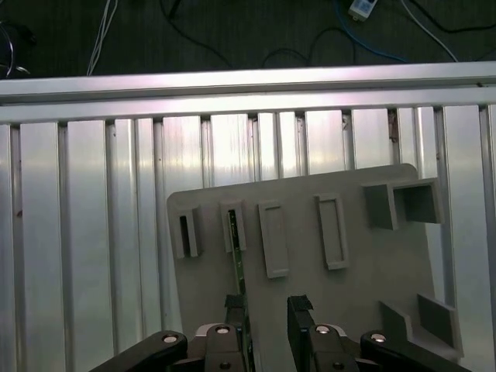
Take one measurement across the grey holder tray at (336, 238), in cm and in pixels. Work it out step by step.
Real size ≈ 20.5 cm
Edge pixels: (179, 292), (429, 261)
Size in the image = √((429 − 179)² + (292 − 261)²) = 252 px
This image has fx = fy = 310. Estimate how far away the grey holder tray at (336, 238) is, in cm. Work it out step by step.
Distance from the camera = focal length × real size ÷ size in the image = 310 × 20.5 ÷ 252 = 25.2 cm
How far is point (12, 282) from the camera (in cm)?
25.0
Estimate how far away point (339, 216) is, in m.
0.24
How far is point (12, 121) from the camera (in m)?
0.25
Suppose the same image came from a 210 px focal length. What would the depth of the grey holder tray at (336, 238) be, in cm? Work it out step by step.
Distance from the camera = focal length × real size ÷ size in the image = 210 × 20.5 ÷ 252 = 17.1 cm
